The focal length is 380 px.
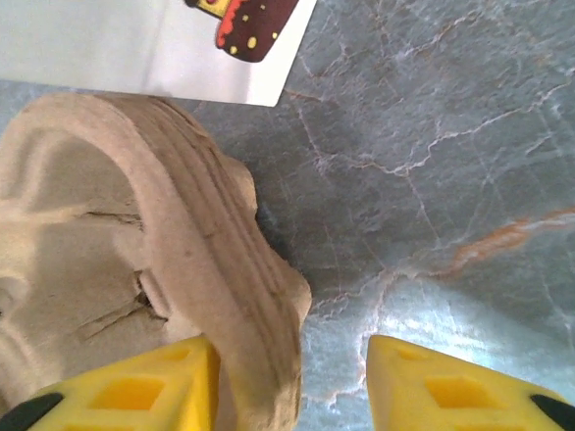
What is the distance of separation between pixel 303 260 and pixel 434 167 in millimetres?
54

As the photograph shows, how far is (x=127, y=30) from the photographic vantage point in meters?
0.16

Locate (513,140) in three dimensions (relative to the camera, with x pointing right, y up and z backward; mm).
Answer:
(57, 19, -95)

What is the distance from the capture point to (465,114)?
0.327ft

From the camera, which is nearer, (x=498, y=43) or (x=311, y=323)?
(x=498, y=43)

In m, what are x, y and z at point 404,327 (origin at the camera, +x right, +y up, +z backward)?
(0.037, -0.035, -0.120)

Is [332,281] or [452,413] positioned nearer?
[452,413]

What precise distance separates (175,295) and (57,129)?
49 mm

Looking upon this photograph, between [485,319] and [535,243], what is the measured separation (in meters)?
0.03

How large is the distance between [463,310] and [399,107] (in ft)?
0.20

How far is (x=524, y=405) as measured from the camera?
0.06 m

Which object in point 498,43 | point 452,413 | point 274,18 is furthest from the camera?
point 274,18

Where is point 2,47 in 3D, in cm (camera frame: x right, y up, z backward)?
(-15.4, 9.1, -20.7)

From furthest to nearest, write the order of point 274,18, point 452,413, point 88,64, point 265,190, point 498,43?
point 88,64
point 265,190
point 274,18
point 498,43
point 452,413

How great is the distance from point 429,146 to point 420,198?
0.049 feet

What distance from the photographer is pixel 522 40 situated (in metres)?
0.09

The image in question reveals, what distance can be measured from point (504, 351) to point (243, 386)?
0.242 ft

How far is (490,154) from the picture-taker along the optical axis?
3.88 inches

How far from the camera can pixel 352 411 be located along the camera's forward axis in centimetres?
13.6

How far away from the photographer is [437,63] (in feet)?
0.33

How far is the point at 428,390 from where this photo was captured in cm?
6.7

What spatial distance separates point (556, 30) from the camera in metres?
0.09

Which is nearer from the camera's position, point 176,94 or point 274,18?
point 274,18
